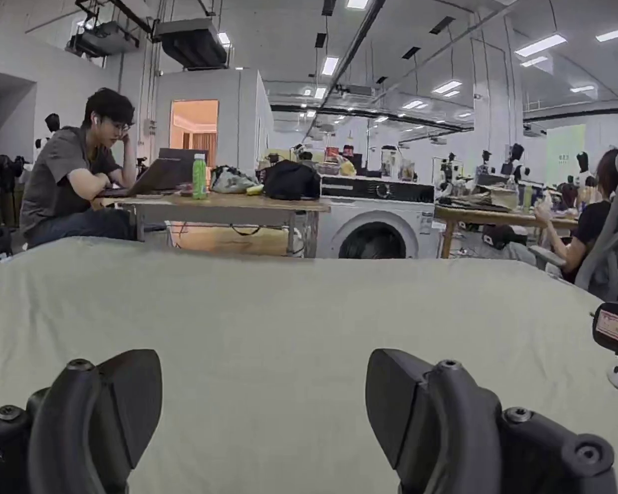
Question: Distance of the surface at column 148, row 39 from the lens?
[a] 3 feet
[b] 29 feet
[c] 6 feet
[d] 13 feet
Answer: [d]

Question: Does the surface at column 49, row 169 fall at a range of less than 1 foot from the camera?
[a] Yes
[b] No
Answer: [b]

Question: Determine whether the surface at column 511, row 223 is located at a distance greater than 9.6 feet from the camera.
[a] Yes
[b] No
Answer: [b]

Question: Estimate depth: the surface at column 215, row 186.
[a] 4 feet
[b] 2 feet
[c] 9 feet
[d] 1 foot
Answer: [a]

